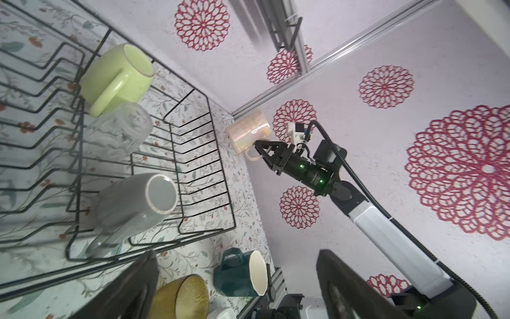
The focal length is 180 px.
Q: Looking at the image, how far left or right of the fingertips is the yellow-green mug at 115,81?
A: Estimate: 18.8 centimeters to the left.
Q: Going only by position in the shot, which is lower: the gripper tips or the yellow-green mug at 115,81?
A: In the shot, the gripper tips appear lower than the yellow-green mug at 115,81.
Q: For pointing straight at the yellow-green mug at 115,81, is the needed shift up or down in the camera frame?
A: That's a move up.
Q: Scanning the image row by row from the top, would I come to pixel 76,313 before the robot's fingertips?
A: No.
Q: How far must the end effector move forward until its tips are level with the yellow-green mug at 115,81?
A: 22.3 centimeters more.
